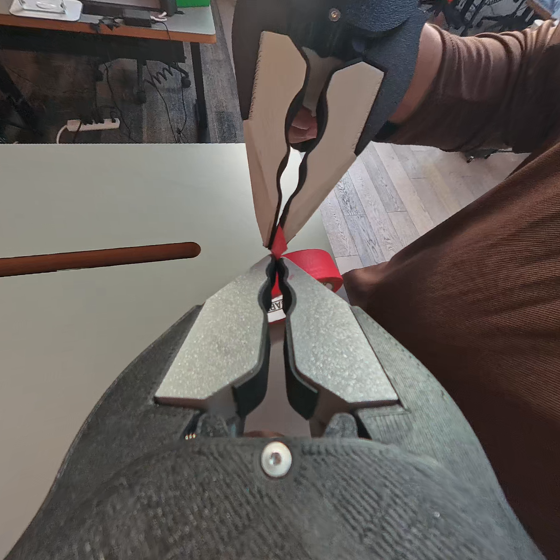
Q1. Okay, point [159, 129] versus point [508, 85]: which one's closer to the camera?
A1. point [508, 85]

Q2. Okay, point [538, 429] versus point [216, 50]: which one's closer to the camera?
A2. point [538, 429]

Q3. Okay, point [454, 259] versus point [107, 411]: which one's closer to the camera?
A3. point [107, 411]

